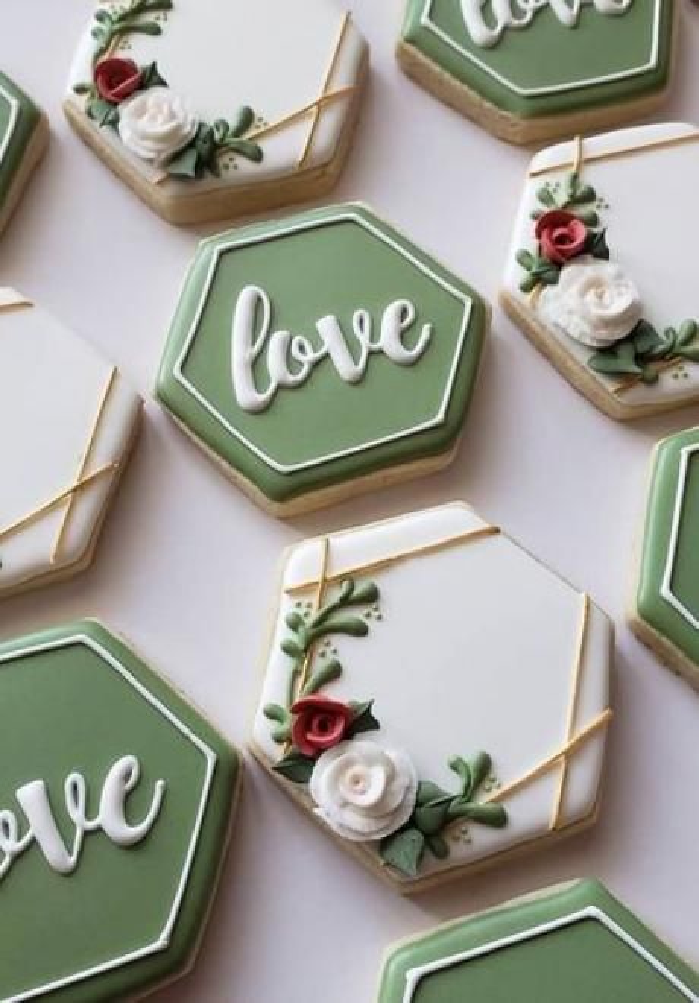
Please estimate how far the hexagonal cookie at pixel (435, 696) lies from the floral wreath decoration at pixel (357, 760).
1: 5 millimeters
2: 12 millimeters
3: 25 millimeters
4: 56 millimeters
Answer:
3: 25 millimeters
width of the hexagonal cookie at pixel (435, 696)?
1: 80 millimeters
2: 112 millimeters
Answer:
1: 80 millimeters
Please report the distance between the lens and the floral wreath decoration at pixel (357, 760).
1: 433 millimeters
2: 216 millimeters
3: 306 millimeters
4: 152 millimeters
Answer:
1: 433 millimeters
What size is the floral wreath decoration at pixel (357, 760) along its longest edge?
1: 62 millimeters
2: 28 millimeters
Answer:
1: 62 millimeters
Report the depth value at the hexagonal cookie at pixel (435, 696).
1: 695 millimeters
2: 1078 millimeters
3: 447 millimeters
Answer:
3: 447 millimeters
